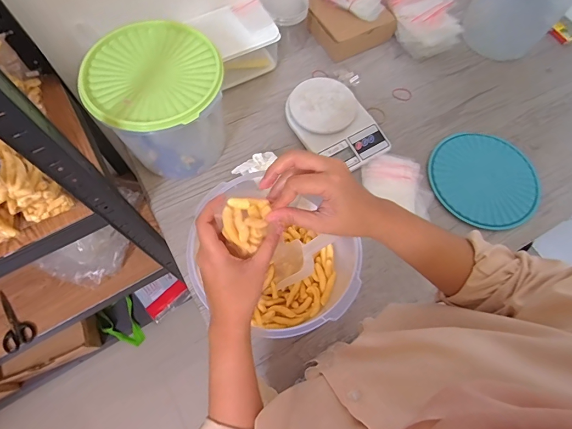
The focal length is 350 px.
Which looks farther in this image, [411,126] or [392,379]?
[411,126]

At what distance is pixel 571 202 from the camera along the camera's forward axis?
26.64 inches

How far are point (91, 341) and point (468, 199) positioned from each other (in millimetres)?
1130

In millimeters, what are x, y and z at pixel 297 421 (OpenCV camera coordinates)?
(10, 179, 299)

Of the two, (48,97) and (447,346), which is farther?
(48,97)

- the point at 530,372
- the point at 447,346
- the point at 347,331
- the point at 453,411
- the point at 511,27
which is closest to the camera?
the point at 453,411

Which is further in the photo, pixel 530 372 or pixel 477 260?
pixel 477 260

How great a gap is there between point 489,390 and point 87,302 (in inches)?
35.78

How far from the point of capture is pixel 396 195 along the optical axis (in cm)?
65.3

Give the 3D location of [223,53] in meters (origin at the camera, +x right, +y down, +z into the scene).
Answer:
(-0.125, -0.323, 0.694)

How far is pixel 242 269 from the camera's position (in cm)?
34.8

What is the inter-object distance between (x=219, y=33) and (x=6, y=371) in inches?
44.73

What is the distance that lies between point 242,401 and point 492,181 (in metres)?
0.61

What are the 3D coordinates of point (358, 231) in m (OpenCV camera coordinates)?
(0.069, 0.016, 0.330)

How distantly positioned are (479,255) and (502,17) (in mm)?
764

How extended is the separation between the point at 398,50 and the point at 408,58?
0.03m

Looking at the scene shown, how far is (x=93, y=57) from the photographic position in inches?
21.37

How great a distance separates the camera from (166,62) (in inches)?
21.53

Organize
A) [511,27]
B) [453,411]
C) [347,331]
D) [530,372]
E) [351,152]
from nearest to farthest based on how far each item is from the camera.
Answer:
1. [453,411]
2. [530,372]
3. [347,331]
4. [351,152]
5. [511,27]

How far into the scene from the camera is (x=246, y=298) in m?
0.35

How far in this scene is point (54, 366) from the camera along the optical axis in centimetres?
105.4

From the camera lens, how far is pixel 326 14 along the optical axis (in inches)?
32.43

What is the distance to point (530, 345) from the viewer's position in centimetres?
26.4
